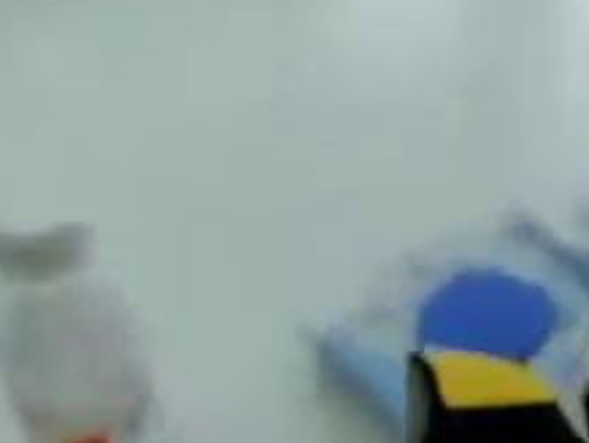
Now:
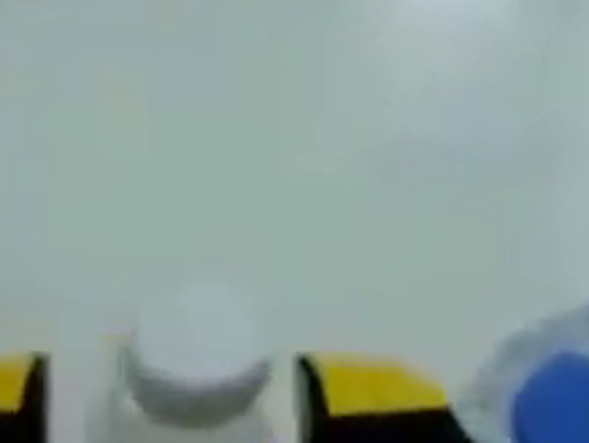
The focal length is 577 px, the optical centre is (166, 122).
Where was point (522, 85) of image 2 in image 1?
[442, 41]
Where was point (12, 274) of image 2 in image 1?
out of view
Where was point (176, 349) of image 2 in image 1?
[11, 211]
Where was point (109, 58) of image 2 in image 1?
[50, 67]
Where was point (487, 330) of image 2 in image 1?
[396, 257]
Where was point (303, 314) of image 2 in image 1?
[221, 258]
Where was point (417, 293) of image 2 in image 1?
[327, 231]
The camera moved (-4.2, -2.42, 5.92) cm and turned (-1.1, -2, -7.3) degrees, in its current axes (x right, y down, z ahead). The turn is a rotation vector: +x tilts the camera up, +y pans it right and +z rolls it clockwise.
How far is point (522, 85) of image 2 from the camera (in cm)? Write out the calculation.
In image 1: (442, 41)
Lens distortion: too large to triangulate
Estimated depth ~ 59.7 cm
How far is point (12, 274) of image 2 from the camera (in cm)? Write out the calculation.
In image 1: out of view, so can't triangulate
Estimated depth ~ 33.3 cm
